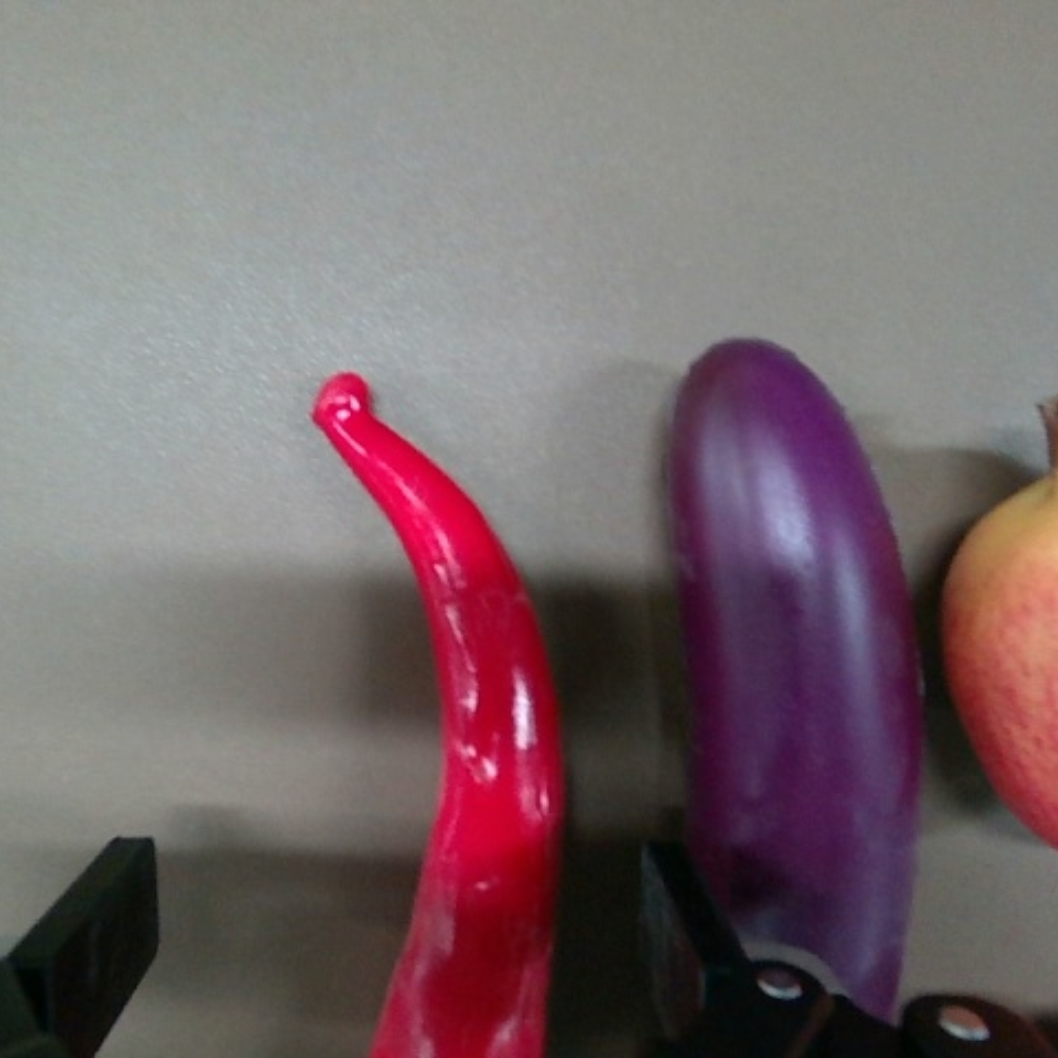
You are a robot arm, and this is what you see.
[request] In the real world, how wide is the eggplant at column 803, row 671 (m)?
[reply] about 0.038 metres
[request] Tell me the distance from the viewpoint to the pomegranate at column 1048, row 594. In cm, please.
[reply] about 13.0 centimetres
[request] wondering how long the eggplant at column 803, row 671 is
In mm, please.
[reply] about 103 millimetres
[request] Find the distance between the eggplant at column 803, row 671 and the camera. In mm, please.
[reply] about 140 millimetres
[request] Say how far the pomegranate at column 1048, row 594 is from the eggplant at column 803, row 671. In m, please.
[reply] about 0.038 metres
